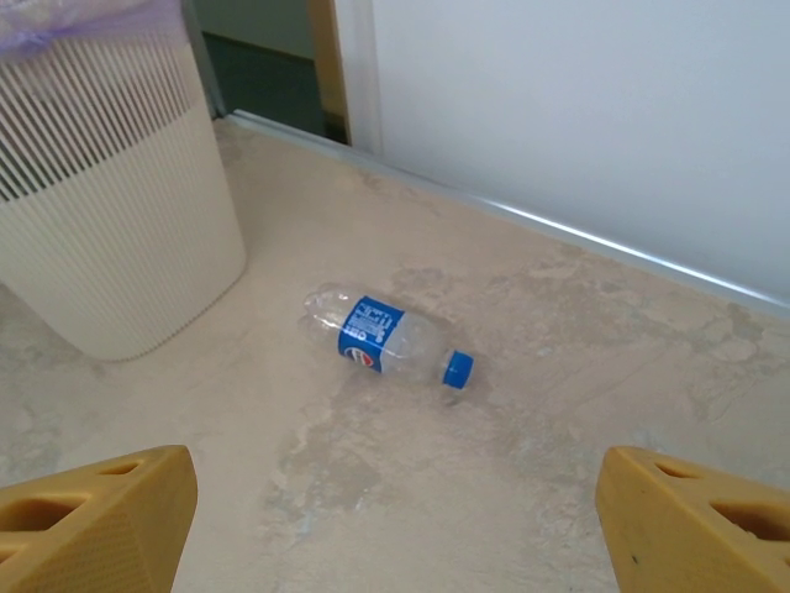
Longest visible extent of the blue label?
That's around 5.6 cm.
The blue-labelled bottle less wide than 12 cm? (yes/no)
Yes.
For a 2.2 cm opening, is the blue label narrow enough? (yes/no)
No.
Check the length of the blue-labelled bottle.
16.0 cm or so.
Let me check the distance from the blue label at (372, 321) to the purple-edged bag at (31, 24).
Straight line: 29.7 cm.
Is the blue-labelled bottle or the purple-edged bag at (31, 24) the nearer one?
That would be the purple-edged bag.
